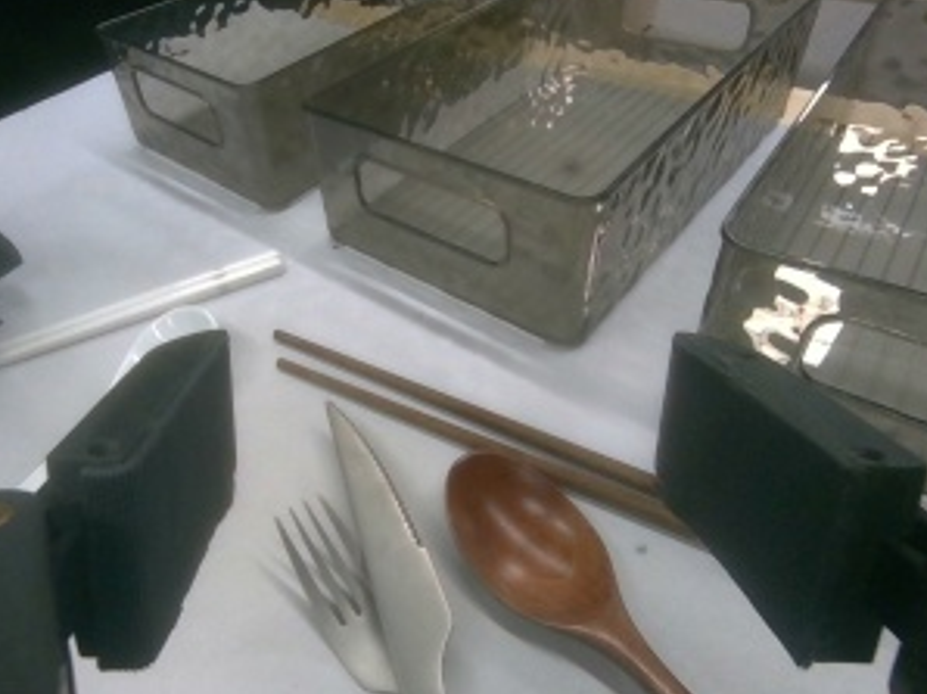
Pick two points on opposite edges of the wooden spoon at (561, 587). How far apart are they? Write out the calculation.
Real size ≈ 3.3 cm
Opposite edges: (525, 617), (607, 551)
Apparent size = √((607 - 525)² + (617 - 551)²) = 105 px
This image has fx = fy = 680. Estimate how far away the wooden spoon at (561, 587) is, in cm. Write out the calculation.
Distance = focal length · real size / apparent size = 680 · 3.3 / 105 = 21.4 cm
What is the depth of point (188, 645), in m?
0.214
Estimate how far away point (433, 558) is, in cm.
22.8
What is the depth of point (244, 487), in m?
0.256
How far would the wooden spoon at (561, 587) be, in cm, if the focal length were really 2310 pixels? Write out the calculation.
Distance = focal length · real size / apparent size = 2310 · 3.3 / 105 = 72.6 cm
